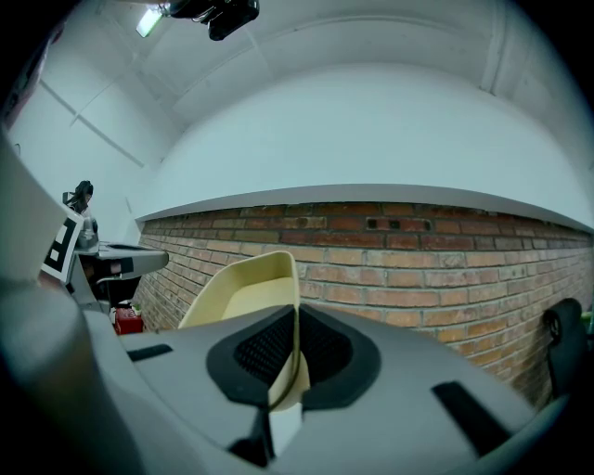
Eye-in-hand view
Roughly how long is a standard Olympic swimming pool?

A standard Olympic swimming pool is 50 metres long.

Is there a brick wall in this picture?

Yes, there is.

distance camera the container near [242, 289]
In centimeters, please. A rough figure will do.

18 cm

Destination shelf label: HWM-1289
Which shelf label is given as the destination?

HWM-1289

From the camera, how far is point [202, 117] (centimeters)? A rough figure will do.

146 cm

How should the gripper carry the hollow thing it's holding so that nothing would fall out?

Grip its edge firmly and keep it level with the open side facing up.

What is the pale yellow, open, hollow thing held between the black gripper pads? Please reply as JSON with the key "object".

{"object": "scoop-like container"}

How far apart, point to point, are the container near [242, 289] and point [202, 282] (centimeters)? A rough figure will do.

55 cm

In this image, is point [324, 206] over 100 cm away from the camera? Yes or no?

no

